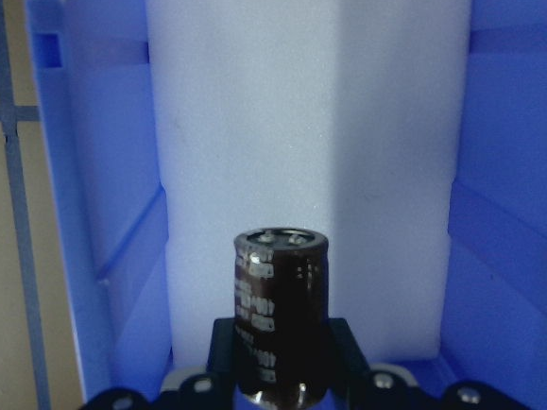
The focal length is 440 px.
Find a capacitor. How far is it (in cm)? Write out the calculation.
Location: (281, 270)
Edges: (234, 318), (327, 318)
Span in pixels = 327 - 234 = 93 px
True span: about 3.0 cm
Depth = focal length * true span / span in pixels = 440 * 3.0 / 93 = 14.2 cm
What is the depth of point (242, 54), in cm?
25.2
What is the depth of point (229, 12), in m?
0.246
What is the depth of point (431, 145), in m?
0.267
